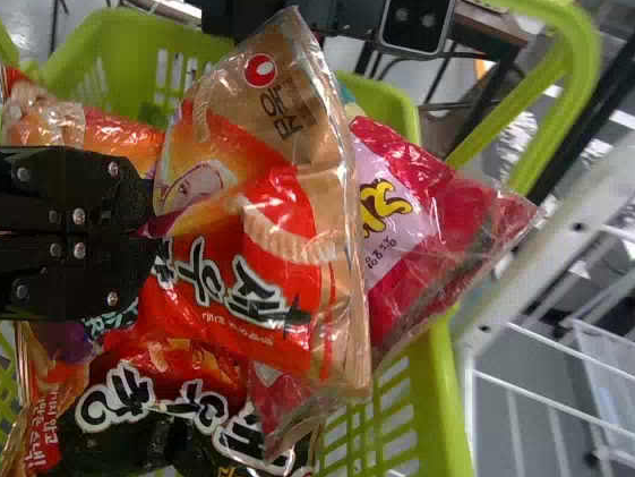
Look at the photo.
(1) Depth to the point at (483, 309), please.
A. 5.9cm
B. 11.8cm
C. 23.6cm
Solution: C
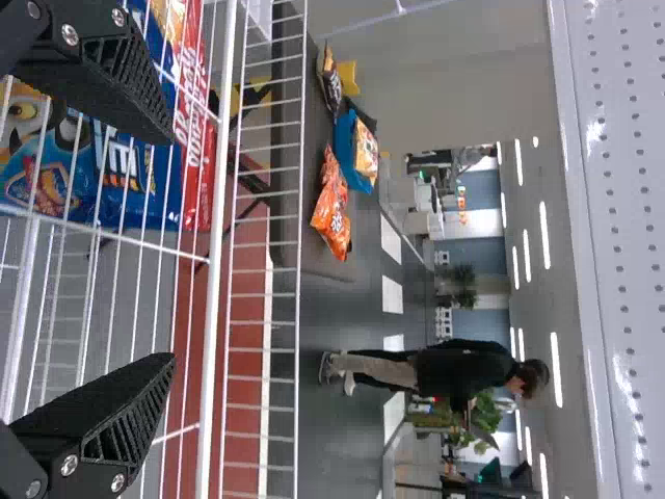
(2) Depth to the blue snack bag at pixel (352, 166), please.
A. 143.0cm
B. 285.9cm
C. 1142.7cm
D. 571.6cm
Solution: A
